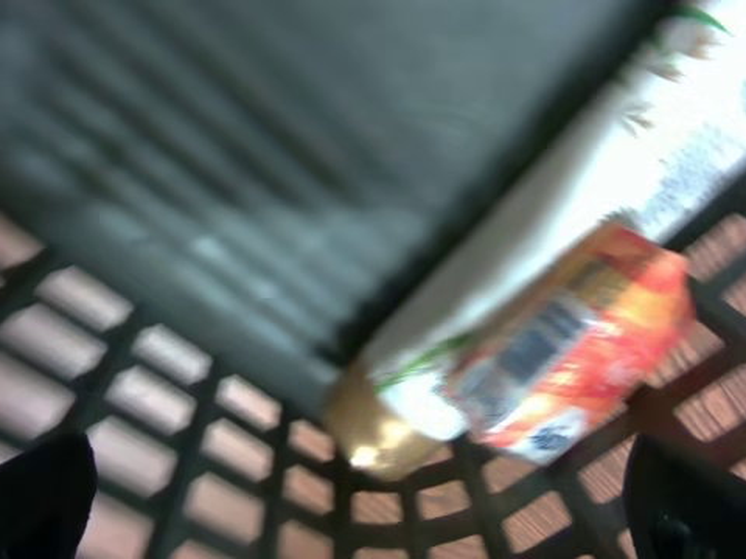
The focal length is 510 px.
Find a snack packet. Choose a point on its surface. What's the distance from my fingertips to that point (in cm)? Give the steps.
Where the fingertips would meet: pixel (345, 459), depth ≈ 9.5 cm
Snack packet: pixel (577, 340), depth ≈ 13.9 cm
Forward = object depth − fingertip depth = 13.9 − 9.5 = 4.4 cm
Right of the fingertips ≈ 6.4 cm
Down from the fingertips ≈ -1.7 cm
Distance = √(forward² + right² + down²) = √(4.4² + 6.4² + (-1.7)²) = 8.0 cm
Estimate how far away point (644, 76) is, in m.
0.14
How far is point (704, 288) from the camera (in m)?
0.17
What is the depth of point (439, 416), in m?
0.17
